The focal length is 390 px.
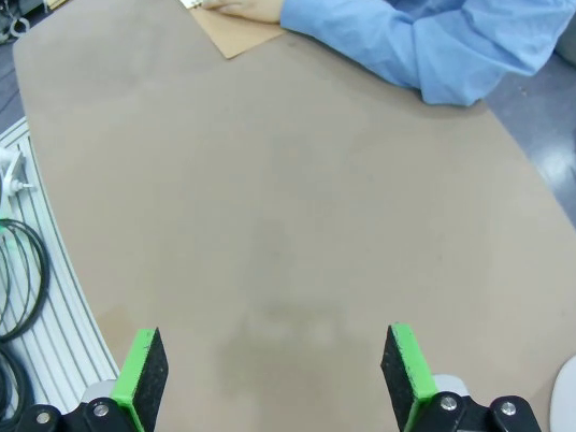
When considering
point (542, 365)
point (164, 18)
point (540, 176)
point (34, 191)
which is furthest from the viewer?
point (34, 191)

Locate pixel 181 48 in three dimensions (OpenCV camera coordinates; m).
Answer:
(-0.158, -0.251, 0.533)

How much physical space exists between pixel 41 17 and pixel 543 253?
255.8 cm

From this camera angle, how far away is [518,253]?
43.5cm

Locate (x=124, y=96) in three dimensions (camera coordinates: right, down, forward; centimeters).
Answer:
(-23.5, -17.4, 51.1)

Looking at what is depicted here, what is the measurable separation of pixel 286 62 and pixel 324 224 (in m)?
0.238

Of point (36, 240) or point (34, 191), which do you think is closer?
point (36, 240)

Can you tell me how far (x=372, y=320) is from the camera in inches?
16.38

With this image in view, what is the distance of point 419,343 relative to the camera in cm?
40.7

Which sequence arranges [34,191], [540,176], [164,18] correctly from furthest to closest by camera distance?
[34,191]
[164,18]
[540,176]

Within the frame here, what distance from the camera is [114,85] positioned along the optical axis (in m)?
0.518

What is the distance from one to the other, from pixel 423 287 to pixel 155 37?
0.526 m

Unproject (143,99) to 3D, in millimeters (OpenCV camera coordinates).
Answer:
(-202, -165, 507)

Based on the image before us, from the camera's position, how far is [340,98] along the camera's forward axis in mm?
500

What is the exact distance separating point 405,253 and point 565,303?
0.242 metres

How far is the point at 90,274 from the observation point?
0.435 meters

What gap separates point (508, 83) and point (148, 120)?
169.9 cm

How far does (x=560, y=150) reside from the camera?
4.789 ft

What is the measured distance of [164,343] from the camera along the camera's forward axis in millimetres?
411

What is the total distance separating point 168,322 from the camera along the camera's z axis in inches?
16.46

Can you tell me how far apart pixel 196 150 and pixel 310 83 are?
0.177m

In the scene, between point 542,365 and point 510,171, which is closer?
point 542,365

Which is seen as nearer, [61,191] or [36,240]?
[61,191]
